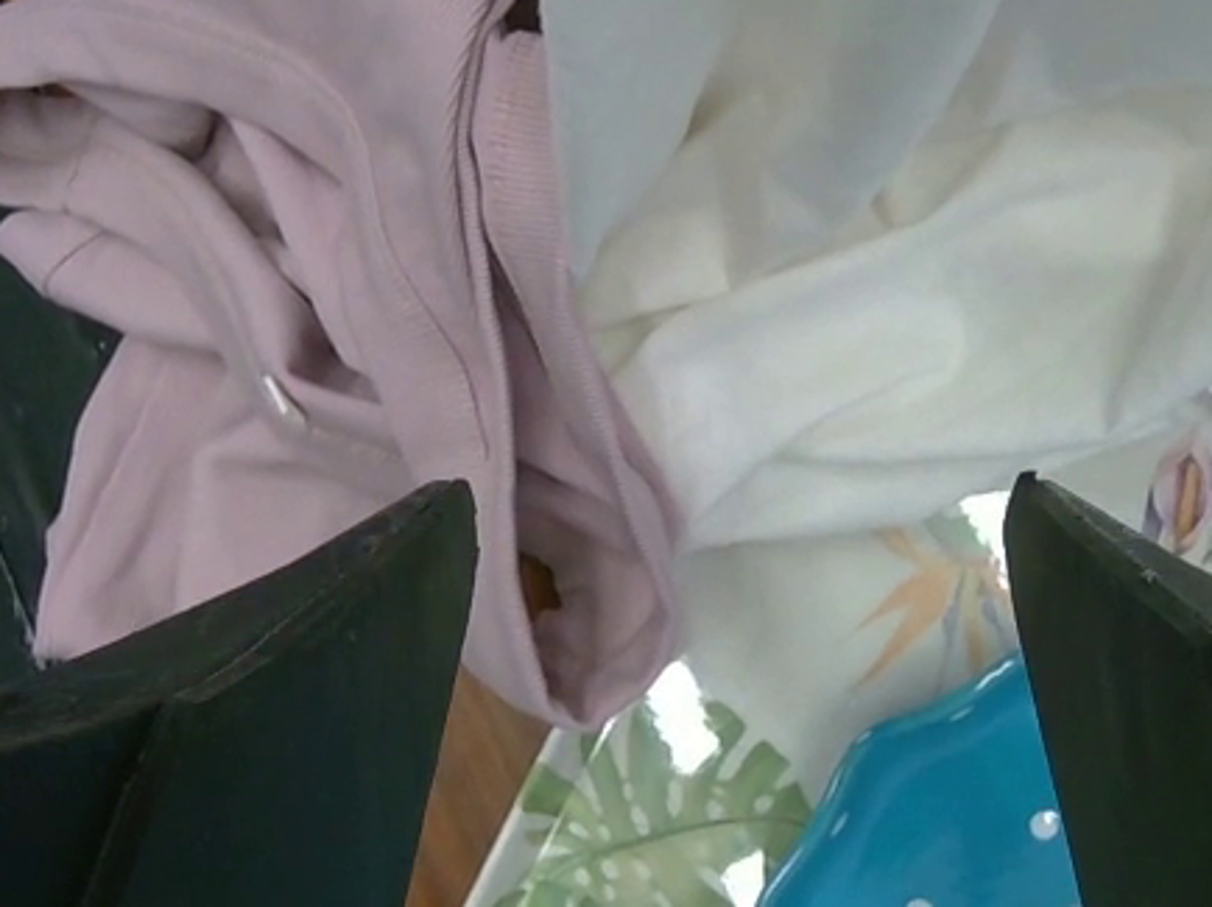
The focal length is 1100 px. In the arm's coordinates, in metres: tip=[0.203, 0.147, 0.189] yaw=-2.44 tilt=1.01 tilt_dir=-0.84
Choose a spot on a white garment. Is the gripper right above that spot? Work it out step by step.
White garment: pixel (1151, 18)
Where the gripper would land: (768, 511)
Offset right in the image: about 0.075 m
Offset up in the image: about 0.091 m
Image right, in the arm's axes = (cos(yaw), sin(yaw)) = (cos(-2.44), sin(-2.44)) = (-0.764, -0.645)
Image up, in the arm's axes = (-sin(yaw), cos(yaw)) = (0.645, -0.764)
Move = offset right * image right + offset up * image up = 0.075 * (-0.764, -0.645) + 0.091 * (0.645, -0.764) = (0.001, -0.118) m
Goal = tip + move = (0.203, 0.147) + (0.001, -0.118) = (0.204, 0.029) m
Distance to move = sqrt(0.001^2 + (-0.118)^2) = 0.118 m
Lined up (within 0.02 m)? 0.118 >= 0.02, so no
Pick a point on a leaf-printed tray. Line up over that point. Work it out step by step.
Leaf-printed tray: pixel (649, 830)
Where the gripper would land: (768, 511)
Offset right in the image: about -0.034 m
Offset up in the image: about -0.090 m
Image right, in the arm's axes = (cos(yaw), sin(yaw)) = (cos(-2.44), sin(-2.44)) = (-0.764, -0.645)
Image up, in the arm's axes = (-sin(yaw), cos(yaw)) = (0.645, -0.764)
Move = offset right * image right + offset up * image up = -0.034 * (-0.764, -0.645) + (-0.090) * (0.645, -0.764) = (-0.032, 0.091) m
Goal = tip + move = (0.203, 0.147) + (-0.032, 0.091) = (0.171, 0.238) m
Distance to move = sqrt((-0.032)^2 + 0.091^2) = 0.096 m
Lined up before moving (within 0.02 m)? 0.096 >= 0.02, so no
